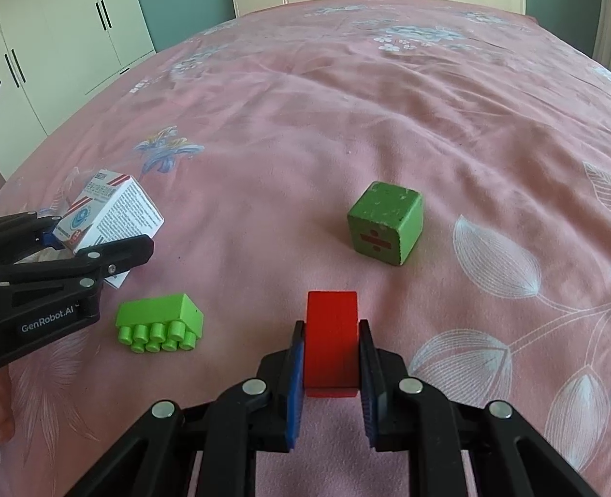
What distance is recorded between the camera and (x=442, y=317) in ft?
0.402

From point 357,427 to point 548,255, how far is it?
13.8 cm

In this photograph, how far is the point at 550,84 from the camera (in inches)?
11.09

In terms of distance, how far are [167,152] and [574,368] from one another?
0.342 meters

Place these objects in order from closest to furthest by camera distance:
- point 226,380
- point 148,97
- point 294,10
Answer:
point 226,380, point 148,97, point 294,10

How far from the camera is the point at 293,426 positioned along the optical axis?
65 mm

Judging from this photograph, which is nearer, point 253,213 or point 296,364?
point 296,364

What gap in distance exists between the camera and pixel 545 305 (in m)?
0.108

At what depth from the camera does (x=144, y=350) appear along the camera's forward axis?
13.6 centimetres

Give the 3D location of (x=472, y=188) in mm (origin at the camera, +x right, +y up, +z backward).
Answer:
(109, 41, -172)

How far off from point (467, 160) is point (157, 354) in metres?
0.237

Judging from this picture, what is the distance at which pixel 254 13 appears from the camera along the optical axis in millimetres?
1339

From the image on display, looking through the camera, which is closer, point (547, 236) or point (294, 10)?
point (547, 236)

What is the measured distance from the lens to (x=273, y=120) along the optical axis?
263 millimetres

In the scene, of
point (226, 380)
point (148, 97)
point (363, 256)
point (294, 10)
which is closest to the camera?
point (226, 380)

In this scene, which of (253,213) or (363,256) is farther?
(253,213)

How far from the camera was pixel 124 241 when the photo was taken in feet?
0.477

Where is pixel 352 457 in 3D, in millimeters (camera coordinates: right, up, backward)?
(17, -81, -93)

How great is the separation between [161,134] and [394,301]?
1.022ft

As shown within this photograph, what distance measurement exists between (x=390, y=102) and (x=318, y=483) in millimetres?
303

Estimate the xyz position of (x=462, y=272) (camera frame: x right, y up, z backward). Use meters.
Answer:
(0.079, -0.012, -0.134)

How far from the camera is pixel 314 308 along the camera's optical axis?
0.110 meters

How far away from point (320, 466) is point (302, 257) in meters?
0.106
